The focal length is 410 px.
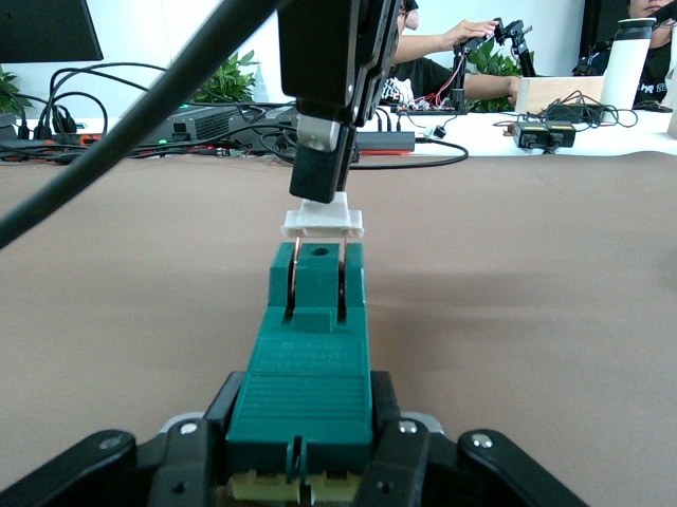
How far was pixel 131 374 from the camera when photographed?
18.9cm

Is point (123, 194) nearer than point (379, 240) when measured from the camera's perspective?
No

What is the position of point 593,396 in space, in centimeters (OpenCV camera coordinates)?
(10.6, 5.8, 17.0)

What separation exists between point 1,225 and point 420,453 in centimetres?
14.3

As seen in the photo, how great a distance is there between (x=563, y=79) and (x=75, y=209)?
116.1 cm

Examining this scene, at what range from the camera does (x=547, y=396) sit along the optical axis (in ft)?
0.560

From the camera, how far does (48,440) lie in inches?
6.14

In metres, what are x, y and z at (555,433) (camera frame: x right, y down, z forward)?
(0.081, 0.066, 0.154)

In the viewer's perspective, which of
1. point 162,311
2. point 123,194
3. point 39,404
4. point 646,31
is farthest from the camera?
point 646,31

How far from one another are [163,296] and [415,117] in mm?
984

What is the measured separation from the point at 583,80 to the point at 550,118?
7.36 inches

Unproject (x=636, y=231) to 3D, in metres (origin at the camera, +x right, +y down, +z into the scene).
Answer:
(0.239, -0.021, 0.329)

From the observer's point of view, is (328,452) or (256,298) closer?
(328,452)

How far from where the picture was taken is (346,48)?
15.2 centimetres

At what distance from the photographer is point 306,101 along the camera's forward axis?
17.0cm

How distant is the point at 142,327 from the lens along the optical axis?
0.731 ft

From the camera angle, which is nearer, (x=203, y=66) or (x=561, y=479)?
(x=203, y=66)

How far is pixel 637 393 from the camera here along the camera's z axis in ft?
0.561

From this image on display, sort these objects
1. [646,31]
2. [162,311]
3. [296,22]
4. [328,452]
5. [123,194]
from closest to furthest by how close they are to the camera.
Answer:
1. [328,452]
2. [296,22]
3. [162,311]
4. [123,194]
5. [646,31]

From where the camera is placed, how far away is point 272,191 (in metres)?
0.456

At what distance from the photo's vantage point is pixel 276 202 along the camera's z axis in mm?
420

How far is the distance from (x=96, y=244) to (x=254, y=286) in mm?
162

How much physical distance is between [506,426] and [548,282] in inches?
5.18
